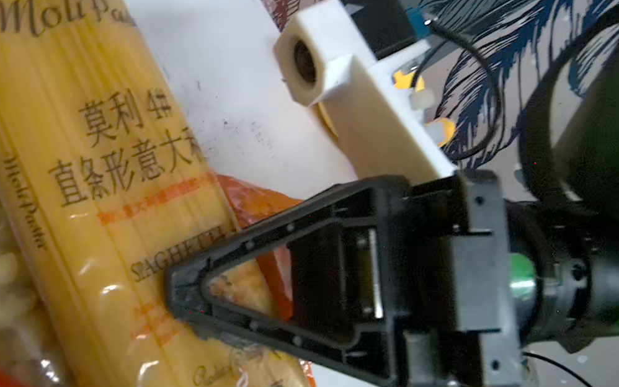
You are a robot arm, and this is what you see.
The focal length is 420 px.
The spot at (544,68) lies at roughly nineteen inches from the camera.
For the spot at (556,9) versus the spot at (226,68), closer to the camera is the spot at (226,68).
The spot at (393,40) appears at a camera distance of seven inches.
